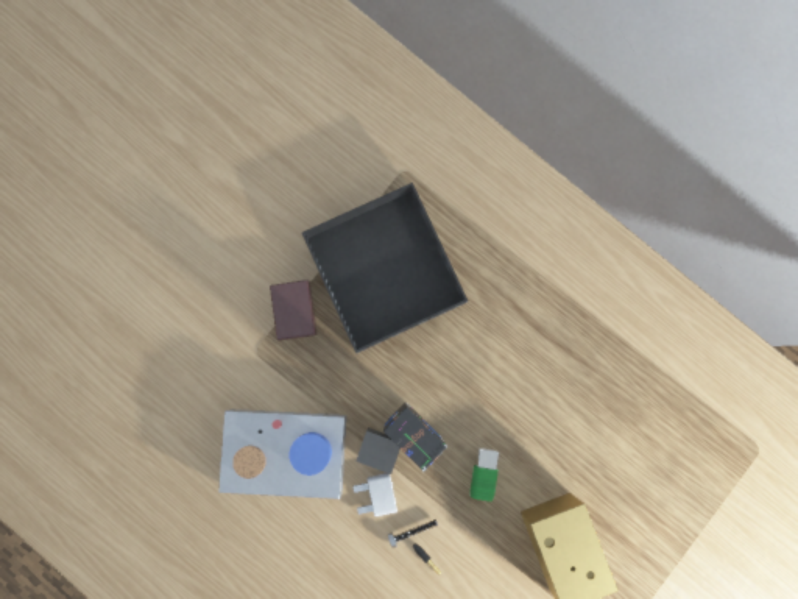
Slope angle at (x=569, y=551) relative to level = 0°
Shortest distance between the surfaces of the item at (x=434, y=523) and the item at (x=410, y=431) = 6.1 cm
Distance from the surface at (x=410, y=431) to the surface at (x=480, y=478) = 11.6 cm
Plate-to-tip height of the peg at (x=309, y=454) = 2.0 cm
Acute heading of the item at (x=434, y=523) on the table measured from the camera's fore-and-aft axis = 68°
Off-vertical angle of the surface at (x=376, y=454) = 90°
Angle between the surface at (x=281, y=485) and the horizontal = 0°
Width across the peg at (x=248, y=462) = 3.1 cm
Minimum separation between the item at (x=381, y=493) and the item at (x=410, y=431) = 3.3 cm
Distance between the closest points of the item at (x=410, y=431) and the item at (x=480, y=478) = 4.0 cm
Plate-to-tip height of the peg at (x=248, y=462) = 0.6 cm
